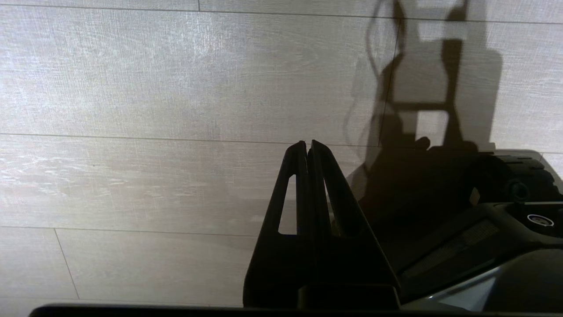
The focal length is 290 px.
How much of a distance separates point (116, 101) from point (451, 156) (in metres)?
0.569

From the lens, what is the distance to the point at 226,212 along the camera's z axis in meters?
0.549

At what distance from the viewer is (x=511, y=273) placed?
0.277 meters

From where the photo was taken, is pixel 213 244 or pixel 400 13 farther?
pixel 213 244

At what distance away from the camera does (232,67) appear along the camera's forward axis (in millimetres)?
442

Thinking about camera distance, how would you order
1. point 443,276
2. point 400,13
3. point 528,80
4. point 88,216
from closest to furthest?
point 443,276
point 400,13
point 528,80
point 88,216

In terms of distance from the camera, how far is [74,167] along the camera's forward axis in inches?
20.46

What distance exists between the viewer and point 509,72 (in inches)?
17.12

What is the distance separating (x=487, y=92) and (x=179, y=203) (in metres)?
0.557

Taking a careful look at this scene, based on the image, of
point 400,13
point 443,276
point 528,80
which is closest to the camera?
point 443,276

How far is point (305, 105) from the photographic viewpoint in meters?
0.463

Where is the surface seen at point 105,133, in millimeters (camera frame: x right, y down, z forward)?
(-303, -47, 490)

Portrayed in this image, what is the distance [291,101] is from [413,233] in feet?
1.158

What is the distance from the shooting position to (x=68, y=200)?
551 mm

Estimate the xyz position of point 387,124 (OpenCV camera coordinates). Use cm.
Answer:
(17.3, -5.9, 47.3)

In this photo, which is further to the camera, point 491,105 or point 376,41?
point 491,105

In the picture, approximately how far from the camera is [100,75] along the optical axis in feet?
1.480

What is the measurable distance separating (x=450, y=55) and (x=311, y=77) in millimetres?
209

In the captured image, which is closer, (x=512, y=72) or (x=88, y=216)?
(x=512, y=72)

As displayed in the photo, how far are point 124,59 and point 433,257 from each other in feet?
1.671

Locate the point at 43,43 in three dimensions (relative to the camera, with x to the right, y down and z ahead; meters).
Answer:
(-0.364, -0.178, 0.434)

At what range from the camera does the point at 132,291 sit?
0.649 m

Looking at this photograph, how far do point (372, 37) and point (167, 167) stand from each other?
399 mm
